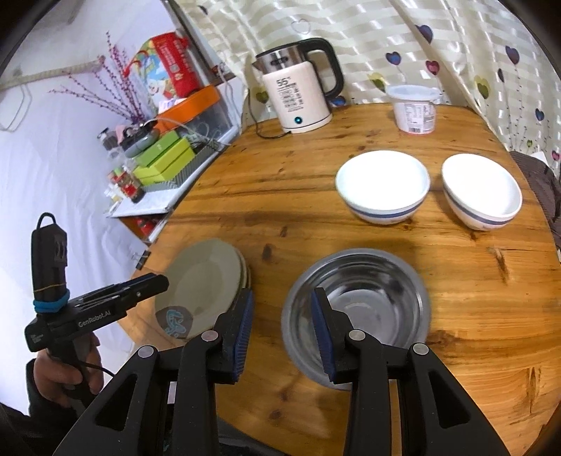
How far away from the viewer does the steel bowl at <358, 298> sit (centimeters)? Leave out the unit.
20.4

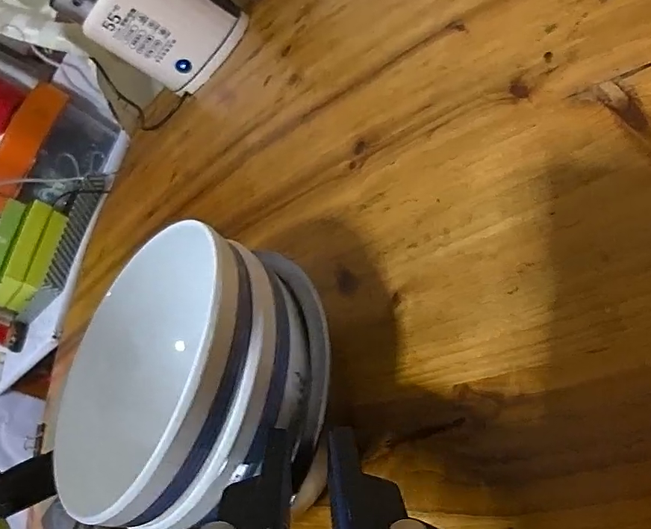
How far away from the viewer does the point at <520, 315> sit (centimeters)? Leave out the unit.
13.6

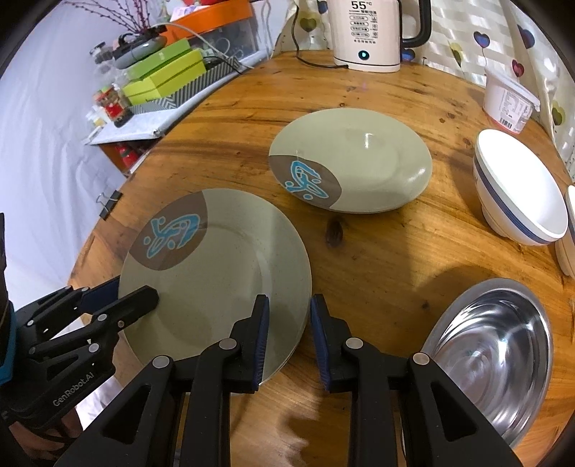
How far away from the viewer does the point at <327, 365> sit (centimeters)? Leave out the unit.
6.9

